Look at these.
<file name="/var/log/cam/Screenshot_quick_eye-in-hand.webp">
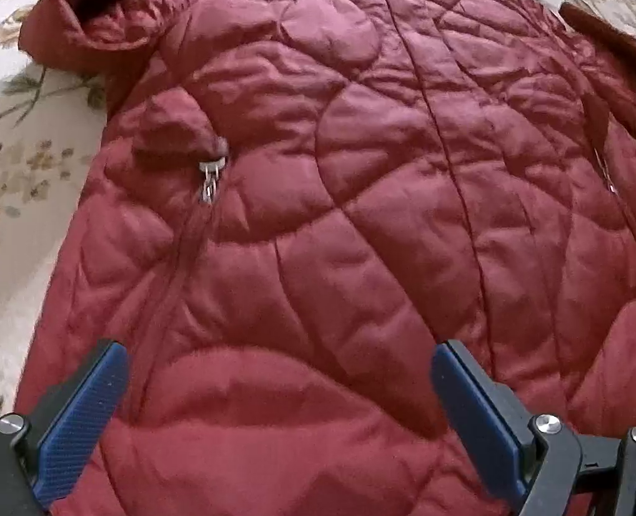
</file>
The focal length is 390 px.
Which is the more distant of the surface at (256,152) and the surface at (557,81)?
the surface at (557,81)
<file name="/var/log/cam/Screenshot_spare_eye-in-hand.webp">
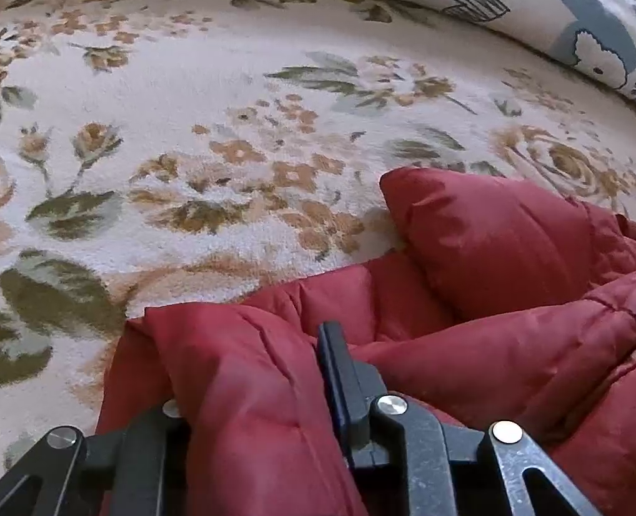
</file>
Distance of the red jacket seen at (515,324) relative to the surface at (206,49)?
0.337 m
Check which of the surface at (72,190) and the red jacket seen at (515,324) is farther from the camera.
the surface at (72,190)
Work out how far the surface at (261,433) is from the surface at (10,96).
0.362 m
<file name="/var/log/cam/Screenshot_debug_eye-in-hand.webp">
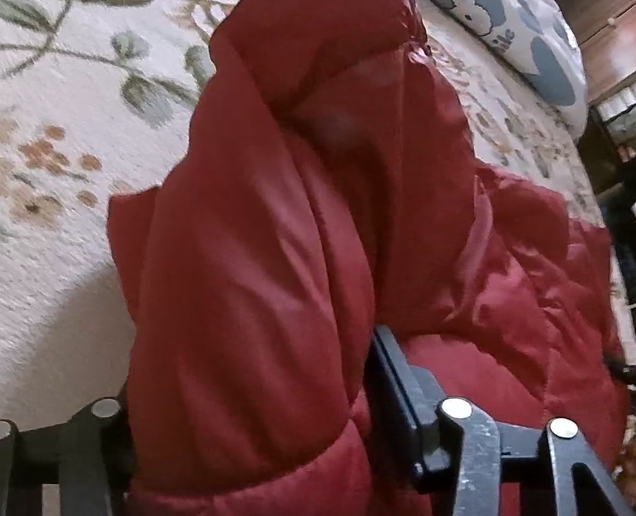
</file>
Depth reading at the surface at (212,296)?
0.077 m
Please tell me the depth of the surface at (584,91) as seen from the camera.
0.995 m
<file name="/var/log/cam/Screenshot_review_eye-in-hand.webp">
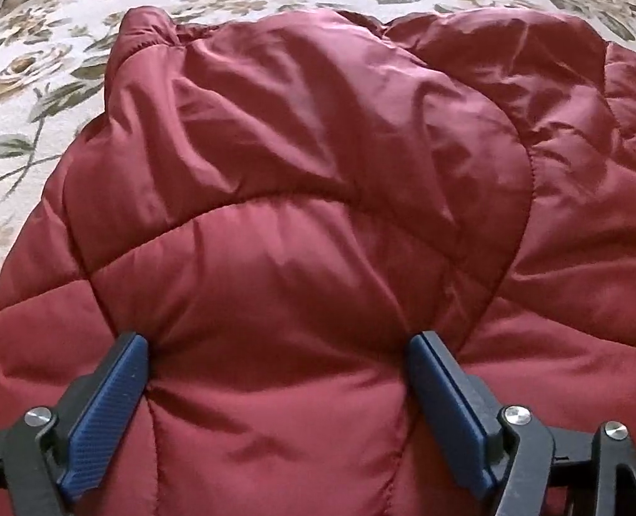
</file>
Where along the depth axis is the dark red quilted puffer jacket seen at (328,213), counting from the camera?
0.121 m
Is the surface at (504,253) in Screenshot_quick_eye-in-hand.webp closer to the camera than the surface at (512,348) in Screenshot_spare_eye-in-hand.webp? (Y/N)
N
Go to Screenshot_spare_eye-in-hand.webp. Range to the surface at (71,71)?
0.270 m
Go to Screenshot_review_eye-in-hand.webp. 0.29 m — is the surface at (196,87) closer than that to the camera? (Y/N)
Y
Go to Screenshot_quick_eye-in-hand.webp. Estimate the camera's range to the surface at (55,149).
0.257 m
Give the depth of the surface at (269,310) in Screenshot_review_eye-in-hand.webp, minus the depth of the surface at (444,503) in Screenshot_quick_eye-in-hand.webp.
-0.035 m
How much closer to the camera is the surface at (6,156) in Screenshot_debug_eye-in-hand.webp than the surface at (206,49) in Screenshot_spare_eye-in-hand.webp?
0.166 m
